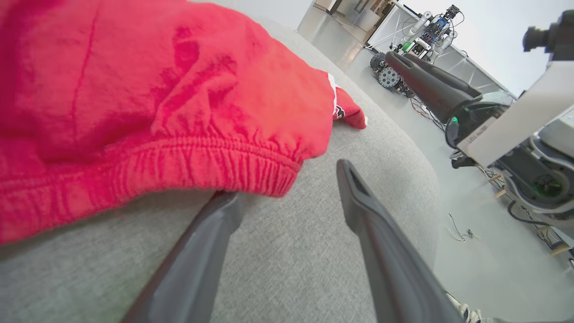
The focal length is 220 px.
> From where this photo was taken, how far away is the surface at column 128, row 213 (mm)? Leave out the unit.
87
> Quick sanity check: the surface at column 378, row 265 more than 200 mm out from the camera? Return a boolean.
false
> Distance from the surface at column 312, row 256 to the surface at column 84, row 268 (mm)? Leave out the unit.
104
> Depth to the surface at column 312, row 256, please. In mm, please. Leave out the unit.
127
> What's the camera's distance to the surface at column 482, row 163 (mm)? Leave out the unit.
146
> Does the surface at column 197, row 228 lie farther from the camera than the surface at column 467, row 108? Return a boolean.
false
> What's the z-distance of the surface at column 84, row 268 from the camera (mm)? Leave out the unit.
70
